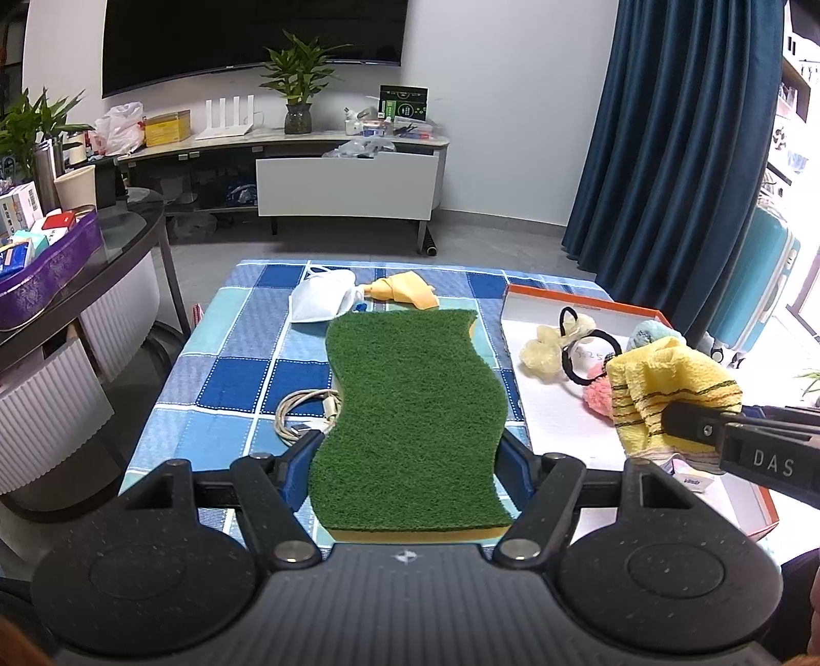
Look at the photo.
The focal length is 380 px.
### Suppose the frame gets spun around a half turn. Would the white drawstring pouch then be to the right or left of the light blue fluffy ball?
right

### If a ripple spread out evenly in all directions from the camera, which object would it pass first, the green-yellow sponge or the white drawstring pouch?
the green-yellow sponge

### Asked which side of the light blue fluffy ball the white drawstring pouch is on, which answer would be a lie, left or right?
right

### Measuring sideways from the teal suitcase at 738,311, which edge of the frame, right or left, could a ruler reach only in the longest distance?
left

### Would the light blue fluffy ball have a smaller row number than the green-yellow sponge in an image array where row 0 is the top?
yes

